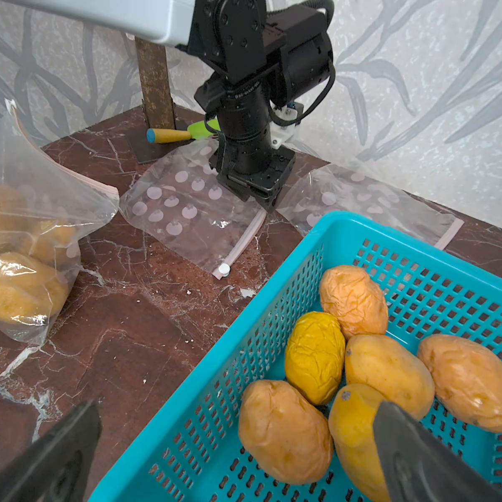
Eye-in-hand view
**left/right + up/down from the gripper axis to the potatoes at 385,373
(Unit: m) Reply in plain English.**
Aligning the claw with the potatoes at 385,373 in the gripper's own frame takes 0.135 m to the right and 0.116 m down.

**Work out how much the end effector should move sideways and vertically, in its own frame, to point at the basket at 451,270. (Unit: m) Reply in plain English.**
The in-plane displacement from the gripper axis to the basket at 451,270 amounts to 0.216 m to the right and 0.053 m down.

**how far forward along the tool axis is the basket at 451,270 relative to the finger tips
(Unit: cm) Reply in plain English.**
The fingertips would draw even with the basket at 451,270 after a forward move of 18.6 cm.

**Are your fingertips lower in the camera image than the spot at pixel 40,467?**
No.

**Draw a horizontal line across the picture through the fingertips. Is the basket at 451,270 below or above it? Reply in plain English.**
In the picture, the basket at 451,270 is above the fingertips.

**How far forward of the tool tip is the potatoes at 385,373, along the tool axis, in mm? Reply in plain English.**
Counting only the direction the gripper points, the potatoes at 385,373 is ahead of the jaw tips by 121 mm.

